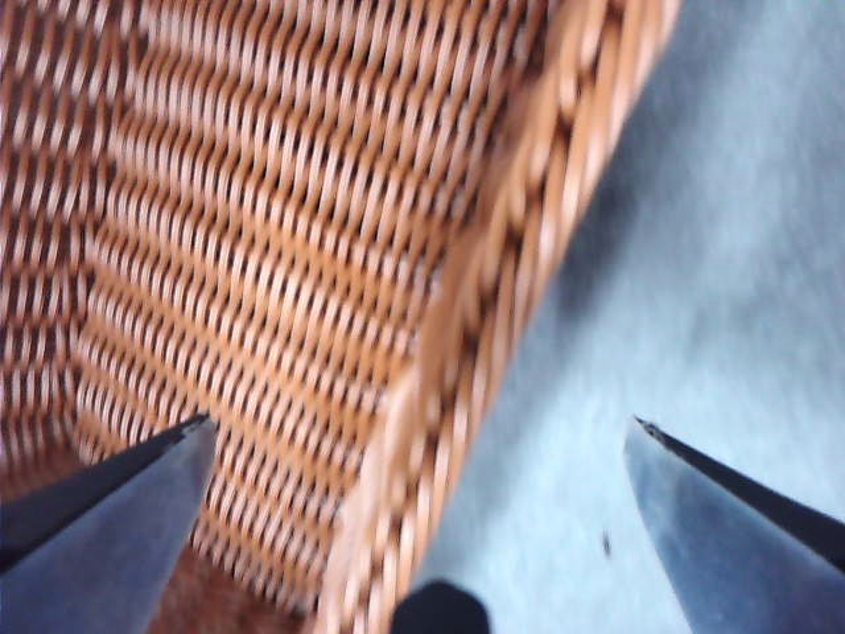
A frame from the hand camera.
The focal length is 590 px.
1. Work out how far left or right the wicker basket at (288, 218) is from the claw. I need it in centimeters. Roughly is fine. Write numbers in words.
left: five centimetres
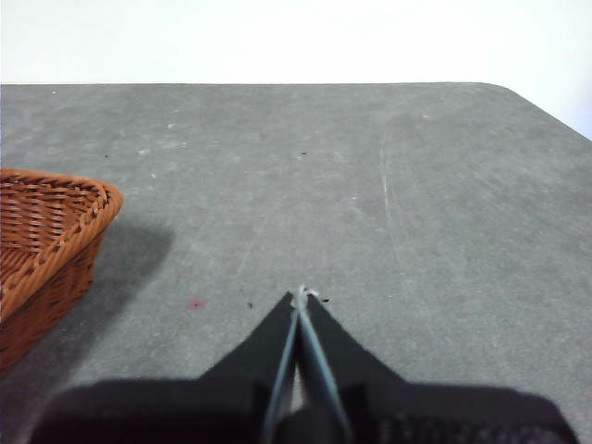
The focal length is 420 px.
2. Work out how far left or right the wicker basket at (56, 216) is from the claw. I need it in centimeters. Roughly is fine. Write numbers in words.
left: eighteen centimetres
